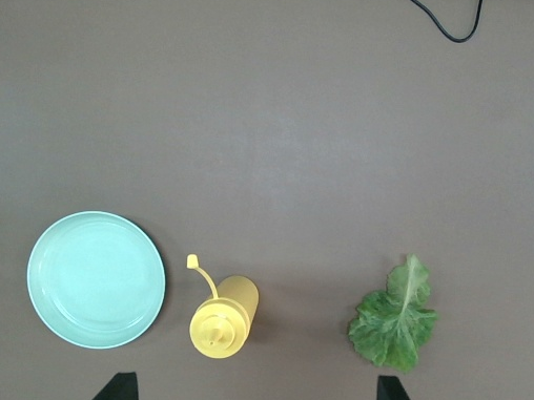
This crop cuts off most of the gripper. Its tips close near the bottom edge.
[request] from the fingertips, is the yellow squeeze bottle near (221, 320) under 0.56 metres away
[reply] yes
